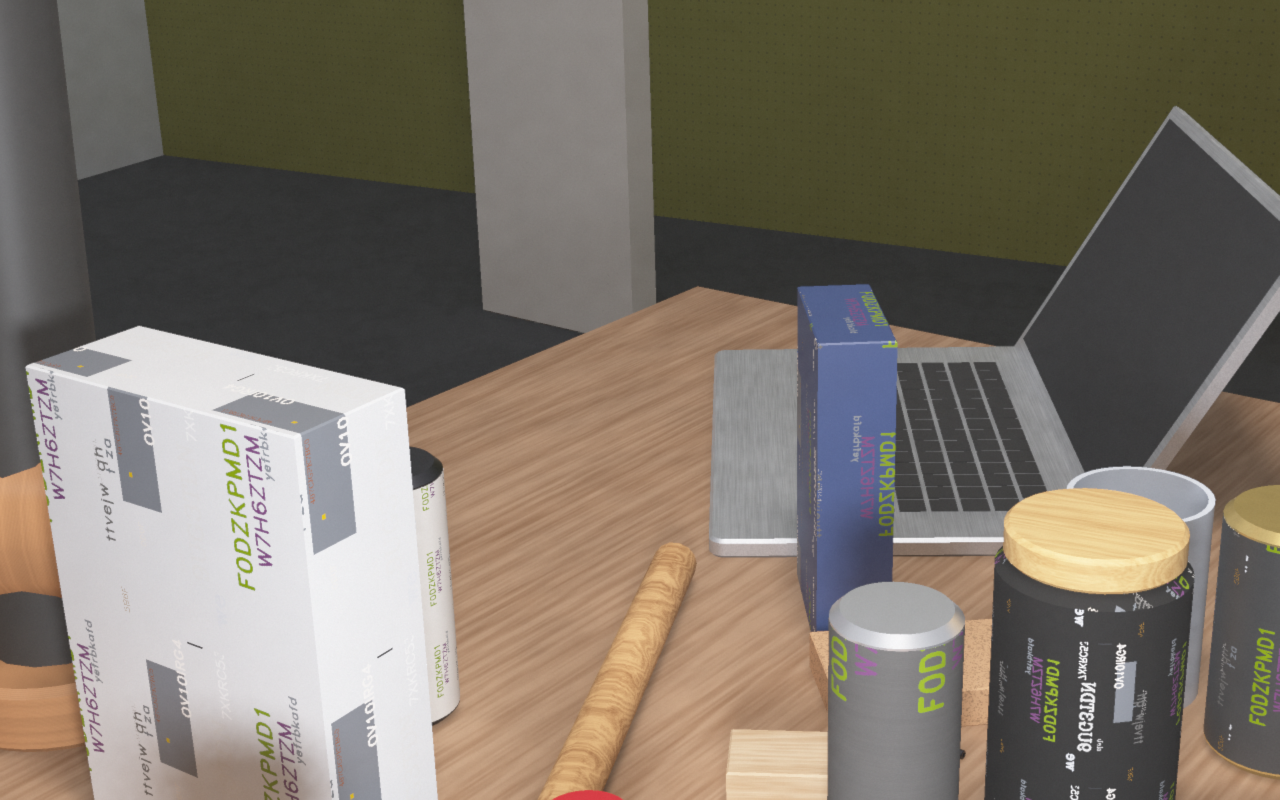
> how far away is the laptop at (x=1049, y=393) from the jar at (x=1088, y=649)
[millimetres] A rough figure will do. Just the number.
548
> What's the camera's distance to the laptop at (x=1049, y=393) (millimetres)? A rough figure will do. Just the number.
1239
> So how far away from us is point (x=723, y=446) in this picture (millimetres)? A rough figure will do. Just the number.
1192
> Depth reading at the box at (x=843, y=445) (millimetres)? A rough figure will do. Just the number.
906
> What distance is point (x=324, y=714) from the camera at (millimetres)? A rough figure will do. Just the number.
712
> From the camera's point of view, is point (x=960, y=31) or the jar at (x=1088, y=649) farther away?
point (x=960, y=31)
